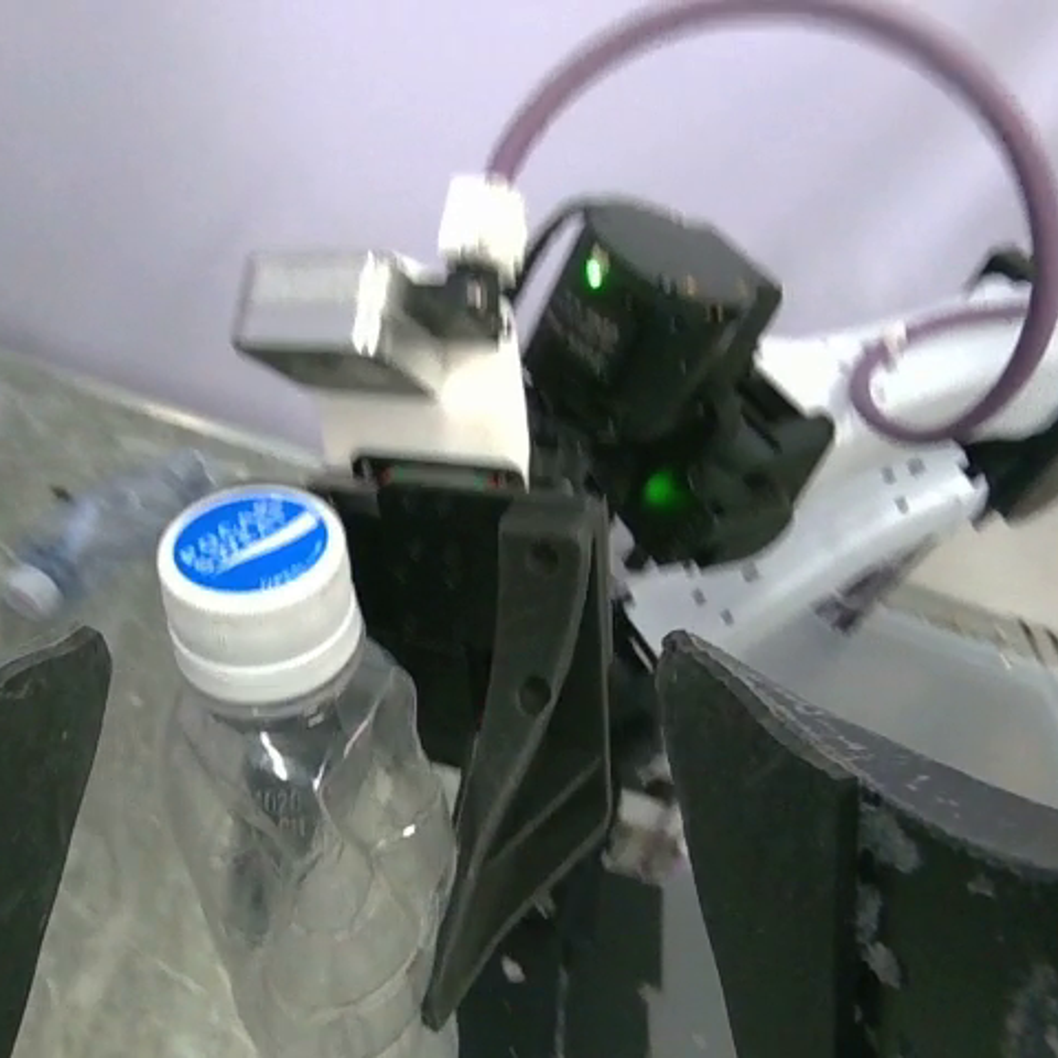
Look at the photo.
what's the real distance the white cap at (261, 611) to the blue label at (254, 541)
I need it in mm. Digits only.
14
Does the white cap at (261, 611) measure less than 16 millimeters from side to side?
Nope.
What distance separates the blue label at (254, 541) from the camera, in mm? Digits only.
153
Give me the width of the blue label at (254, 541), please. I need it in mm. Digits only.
24
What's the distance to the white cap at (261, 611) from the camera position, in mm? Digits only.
145
